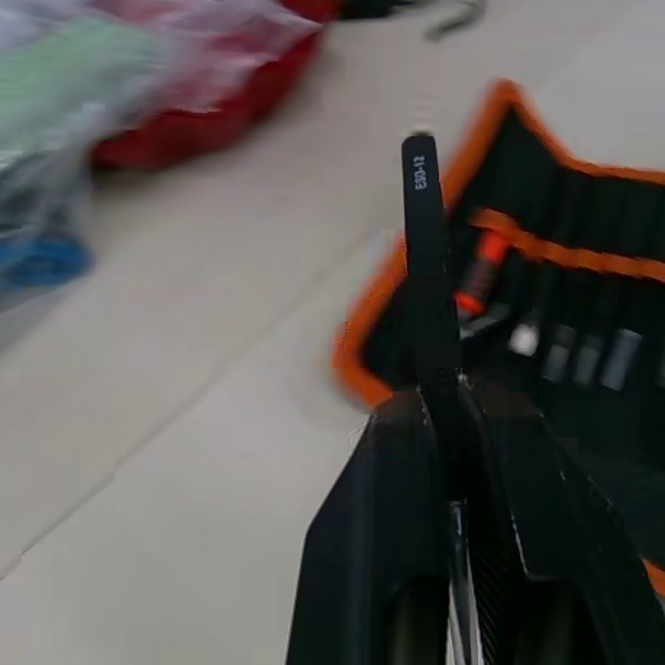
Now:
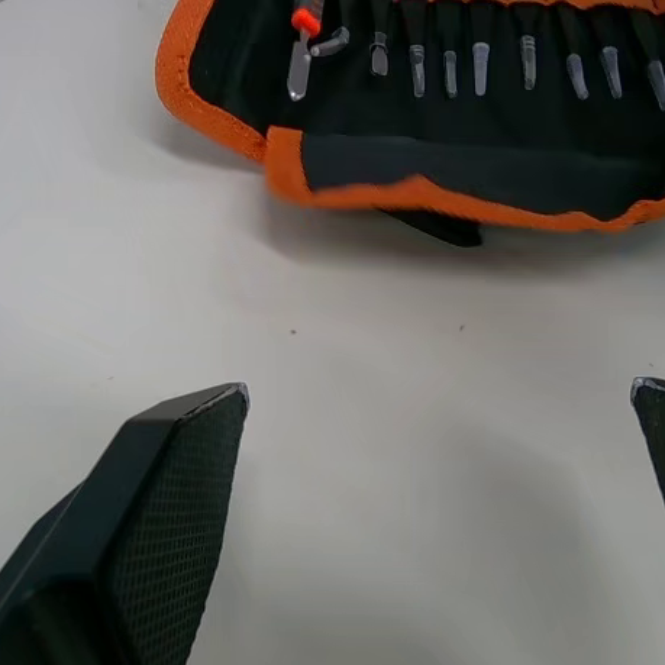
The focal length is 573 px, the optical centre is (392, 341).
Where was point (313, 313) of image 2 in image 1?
out of view
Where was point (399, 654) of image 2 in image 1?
out of view
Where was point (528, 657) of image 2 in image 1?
out of view
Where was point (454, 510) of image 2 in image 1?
out of view
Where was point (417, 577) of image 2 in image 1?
out of view
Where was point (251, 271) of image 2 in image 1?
hidden
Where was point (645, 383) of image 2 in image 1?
on the gripper
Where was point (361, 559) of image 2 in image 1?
out of view
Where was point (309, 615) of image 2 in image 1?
out of view
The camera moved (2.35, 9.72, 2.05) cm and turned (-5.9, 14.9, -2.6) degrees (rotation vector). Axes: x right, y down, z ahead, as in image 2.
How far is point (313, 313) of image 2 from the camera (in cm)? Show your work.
Match in image 1: out of view, so can't triangulate
Depth by eye ≈ 15.6 cm
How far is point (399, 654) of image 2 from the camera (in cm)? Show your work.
Match in image 1: out of view, so can't triangulate
Depth by eye ≈ 11.1 cm
